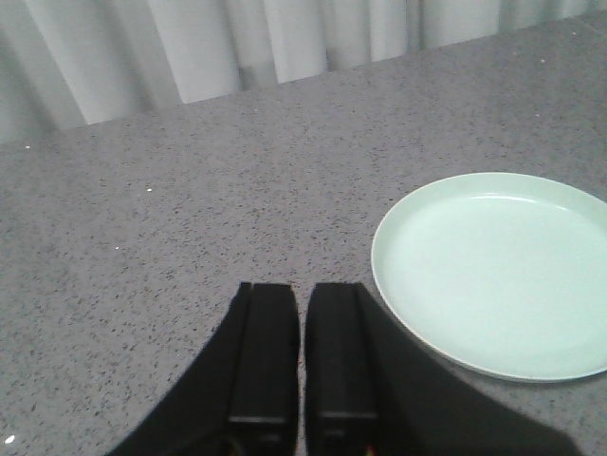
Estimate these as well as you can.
Measured in 3D, the distance from the spot at pixel [61, 110] to the spot at pixel [269, 397] is 0.690 meters.
The range offset of the spot at pixel [61, 110] beyond the spot at pixel [252, 404] is 0.582 meters.
The distance separating the spot at pixel [17, 56] and the spot at pixel [315, 296] is roughly 0.658 meters.
The range from the camera to the spot at pixel [315, 296] is 0.108 meters.
From the viewpoint of this photo, the spot at pixel [242, 268] is 0.384 meters away.
The 3D distance between the spot at pixel [252, 404] and the spot at pixel [481, 208] comes to 0.349 meters.
Of the spot at pixel [481, 208] and the spot at pixel [269, 397], the more remote from the camera is the spot at pixel [481, 208].
The z-distance from the camera to the spot at pixel [17, 56] is 0.606 meters.
